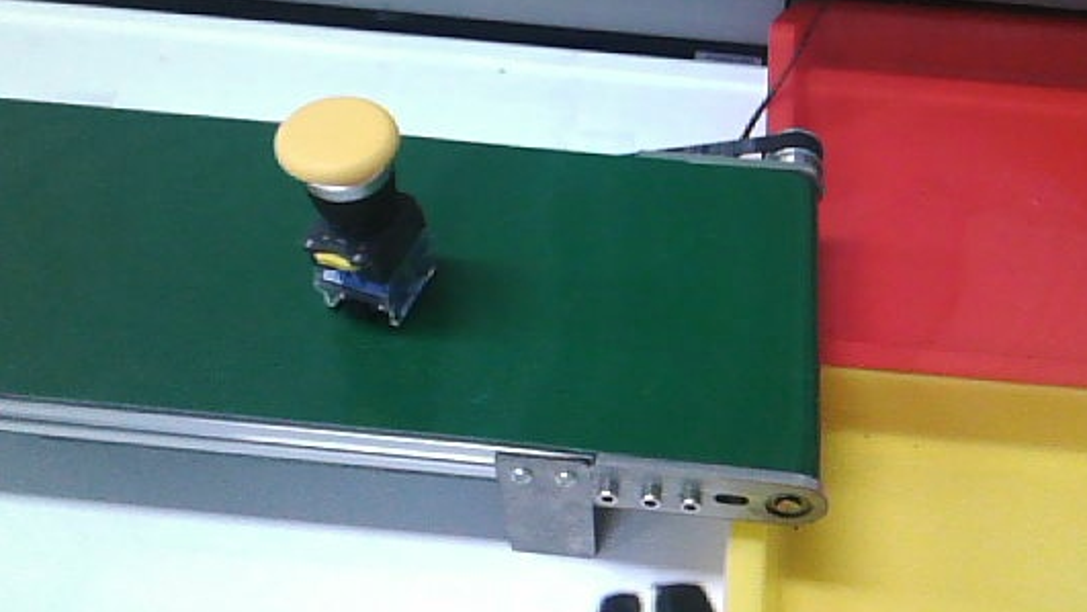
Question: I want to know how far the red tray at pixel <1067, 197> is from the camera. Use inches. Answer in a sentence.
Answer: From the lens, the red tray at pixel <1067, 197> is about 20.4 inches away.

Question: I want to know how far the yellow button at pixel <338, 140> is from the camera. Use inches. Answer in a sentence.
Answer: From the lens, the yellow button at pixel <338, 140> is about 12.2 inches away.

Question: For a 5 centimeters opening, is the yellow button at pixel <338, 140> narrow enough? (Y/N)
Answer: Y

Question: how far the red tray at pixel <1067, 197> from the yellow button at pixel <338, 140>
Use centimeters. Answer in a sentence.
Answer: The segment joining the red tray at pixel <1067, 197> and the yellow button at pixel <338, 140> has a length of 37.5 centimeters.

